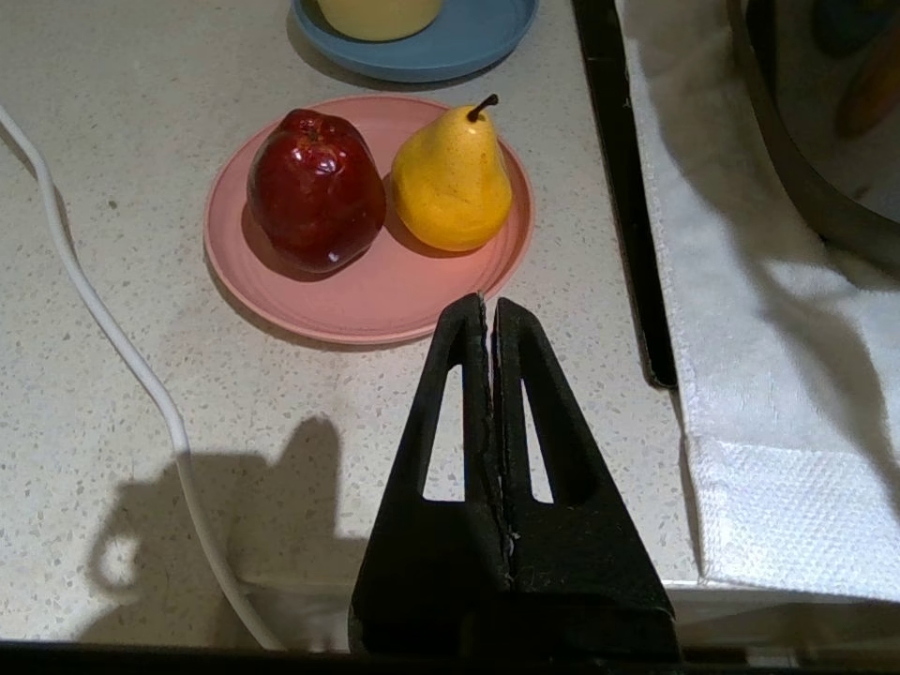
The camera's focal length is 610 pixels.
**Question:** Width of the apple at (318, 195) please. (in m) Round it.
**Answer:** 0.07

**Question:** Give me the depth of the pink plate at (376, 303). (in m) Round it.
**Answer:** 0.34

